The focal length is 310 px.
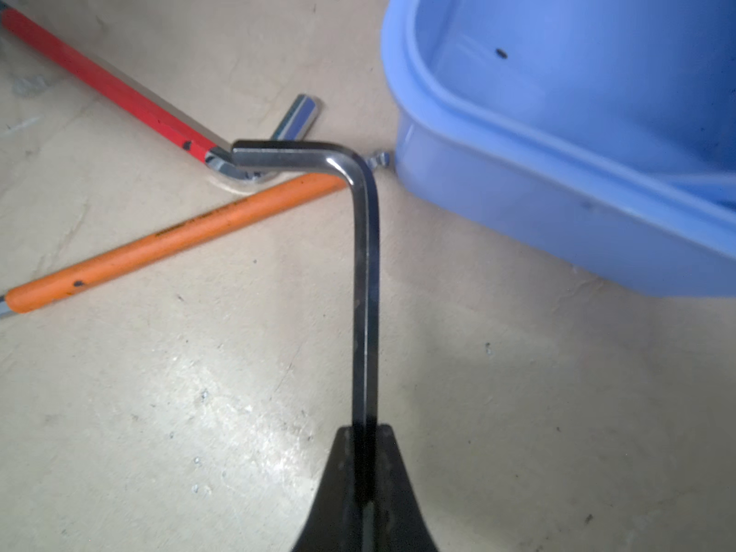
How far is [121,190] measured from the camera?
0.148 meters

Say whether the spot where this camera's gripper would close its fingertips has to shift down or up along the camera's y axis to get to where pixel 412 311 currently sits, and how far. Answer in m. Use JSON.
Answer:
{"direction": "up", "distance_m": 0.034}

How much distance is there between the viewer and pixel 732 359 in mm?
139

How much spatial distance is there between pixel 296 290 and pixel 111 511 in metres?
0.120

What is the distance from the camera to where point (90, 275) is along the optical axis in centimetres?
13.5

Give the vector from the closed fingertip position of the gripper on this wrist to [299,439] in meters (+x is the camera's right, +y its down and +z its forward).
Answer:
(-0.028, 0.018, 0.042)

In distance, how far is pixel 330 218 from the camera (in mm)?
146

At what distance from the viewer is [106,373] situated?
0.140m

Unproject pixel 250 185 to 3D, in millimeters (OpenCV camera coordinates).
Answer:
(-56, -41, 148)

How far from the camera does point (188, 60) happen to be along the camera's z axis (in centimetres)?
15.5

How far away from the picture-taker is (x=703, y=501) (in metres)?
0.133

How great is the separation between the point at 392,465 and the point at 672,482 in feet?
0.461

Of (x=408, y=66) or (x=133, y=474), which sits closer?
(x=408, y=66)

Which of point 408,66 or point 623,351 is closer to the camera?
point 408,66

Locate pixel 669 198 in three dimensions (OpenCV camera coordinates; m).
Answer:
(0.068, -0.016, 0.071)

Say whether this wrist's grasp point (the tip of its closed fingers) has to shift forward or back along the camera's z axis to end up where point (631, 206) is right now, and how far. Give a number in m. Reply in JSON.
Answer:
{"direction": "back", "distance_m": 0.022}

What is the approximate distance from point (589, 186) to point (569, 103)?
0.103 meters

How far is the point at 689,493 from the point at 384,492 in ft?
0.498

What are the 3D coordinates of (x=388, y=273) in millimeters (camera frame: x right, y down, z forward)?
(9, -1, 144)

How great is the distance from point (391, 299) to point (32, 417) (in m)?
0.169

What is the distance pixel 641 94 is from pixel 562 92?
0.122 feet

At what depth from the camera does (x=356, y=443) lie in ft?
0.287

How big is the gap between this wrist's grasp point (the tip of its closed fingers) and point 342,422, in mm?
45

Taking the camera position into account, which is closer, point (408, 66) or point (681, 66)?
point (408, 66)

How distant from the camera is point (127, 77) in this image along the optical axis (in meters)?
0.154
